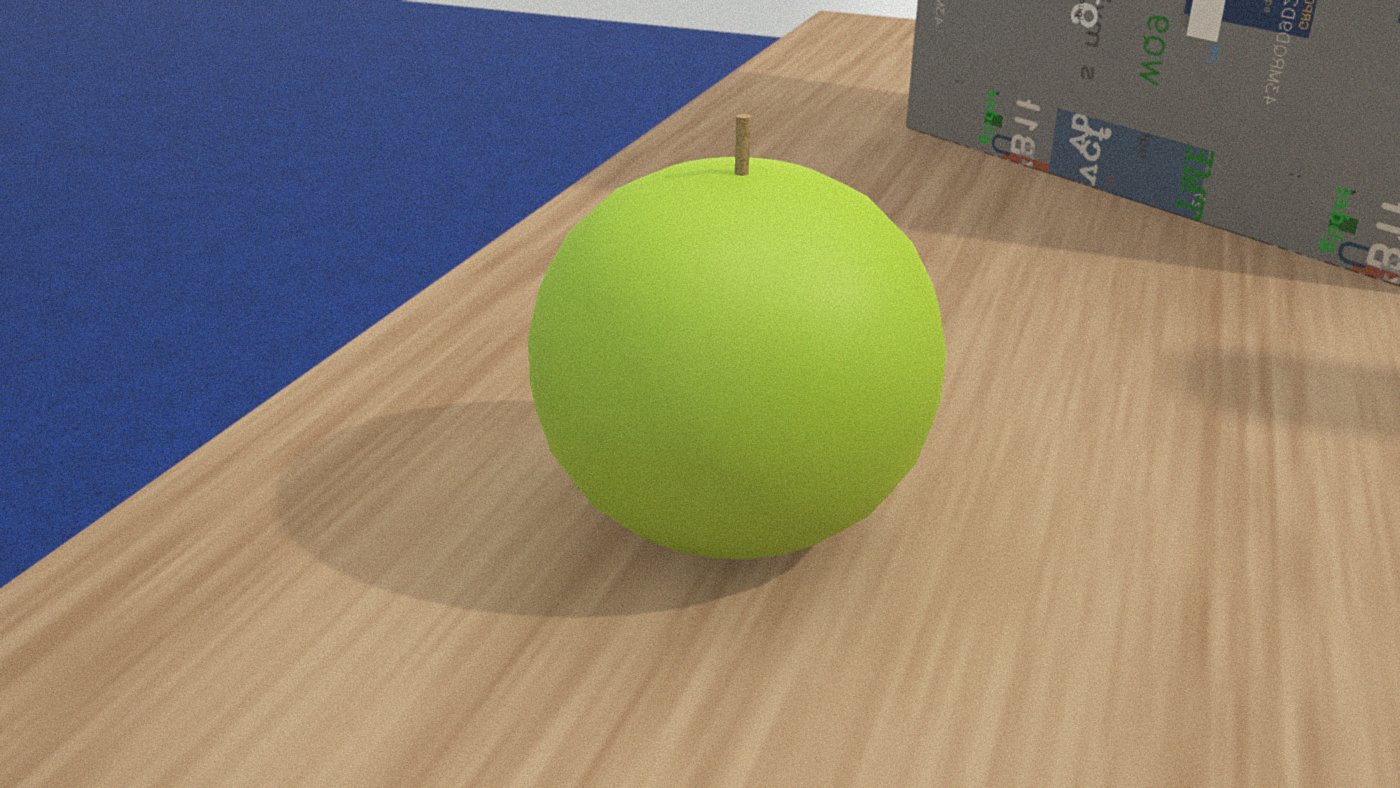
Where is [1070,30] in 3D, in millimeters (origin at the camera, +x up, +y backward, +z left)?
(120, -433, -122)

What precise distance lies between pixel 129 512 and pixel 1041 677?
0.578ft

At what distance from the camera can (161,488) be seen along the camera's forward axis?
0.268 m

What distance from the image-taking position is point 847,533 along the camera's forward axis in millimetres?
257

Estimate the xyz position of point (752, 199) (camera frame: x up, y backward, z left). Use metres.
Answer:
(0.033, -0.220, -0.009)

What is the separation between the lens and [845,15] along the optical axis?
68.4 centimetres

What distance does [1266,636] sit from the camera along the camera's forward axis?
0.756 feet

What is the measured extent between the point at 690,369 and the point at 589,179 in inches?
9.78

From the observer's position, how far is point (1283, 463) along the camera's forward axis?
0.931 feet

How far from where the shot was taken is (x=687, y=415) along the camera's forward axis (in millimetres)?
210

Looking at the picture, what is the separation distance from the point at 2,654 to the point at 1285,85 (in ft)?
1.164

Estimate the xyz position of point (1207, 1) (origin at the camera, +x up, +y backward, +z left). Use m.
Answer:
(0.117, -0.392, -0.152)

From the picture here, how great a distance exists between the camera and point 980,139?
476 millimetres

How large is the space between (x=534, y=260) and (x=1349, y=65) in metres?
0.235

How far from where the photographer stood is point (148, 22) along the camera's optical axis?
480.2cm

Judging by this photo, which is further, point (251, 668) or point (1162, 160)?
point (1162, 160)

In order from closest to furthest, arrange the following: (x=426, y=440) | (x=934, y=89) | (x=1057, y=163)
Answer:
(x=426, y=440), (x=1057, y=163), (x=934, y=89)

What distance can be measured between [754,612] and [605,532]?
3.8cm

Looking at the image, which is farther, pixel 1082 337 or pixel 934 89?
pixel 934 89

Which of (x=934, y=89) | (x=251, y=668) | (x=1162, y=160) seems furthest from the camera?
(x=934, y=89)

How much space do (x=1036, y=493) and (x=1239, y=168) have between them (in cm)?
18.3

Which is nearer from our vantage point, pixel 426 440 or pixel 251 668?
pixel 251 668

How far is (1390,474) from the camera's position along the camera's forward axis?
11.04 inches
